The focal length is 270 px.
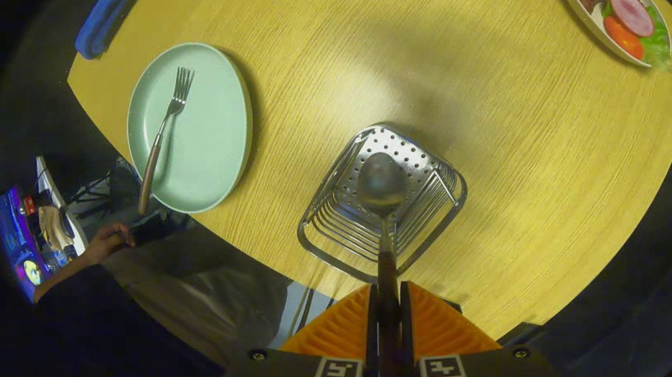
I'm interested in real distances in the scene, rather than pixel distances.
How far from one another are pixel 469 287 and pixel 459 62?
0.894ft

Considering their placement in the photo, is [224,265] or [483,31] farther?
[224,265]

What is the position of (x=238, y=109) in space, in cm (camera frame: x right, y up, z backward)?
(-10.4, 9.2, -25.8)

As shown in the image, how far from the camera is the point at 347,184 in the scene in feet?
0.823

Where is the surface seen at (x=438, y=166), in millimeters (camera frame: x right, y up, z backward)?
(89, 22, -225)

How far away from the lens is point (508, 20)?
0.171 metres

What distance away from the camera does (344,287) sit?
297mm

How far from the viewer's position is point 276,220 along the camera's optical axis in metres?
0.292

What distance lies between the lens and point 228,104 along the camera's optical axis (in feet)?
0.854

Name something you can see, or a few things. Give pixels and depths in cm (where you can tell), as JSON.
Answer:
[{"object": "wire cutlery holder", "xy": [344, 224]}, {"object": "spoon", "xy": [381, 184]}, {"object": "fork", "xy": [166, 125], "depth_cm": 28.8}, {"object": "blue cloth", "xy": [108, 15]}, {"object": "pale green plate", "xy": [212, 138], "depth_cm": 27.7}]

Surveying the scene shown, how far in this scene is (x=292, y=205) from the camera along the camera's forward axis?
11.07 inches

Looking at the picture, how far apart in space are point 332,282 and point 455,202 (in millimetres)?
173

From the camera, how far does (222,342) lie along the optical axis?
31.7 cm

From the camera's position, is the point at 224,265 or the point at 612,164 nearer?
the point at 612,164

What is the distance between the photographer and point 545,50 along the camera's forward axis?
0.558 feet

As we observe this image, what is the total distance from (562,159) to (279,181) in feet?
0.951

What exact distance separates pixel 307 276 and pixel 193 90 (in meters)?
0.283

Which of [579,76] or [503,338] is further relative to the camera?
[503,338]
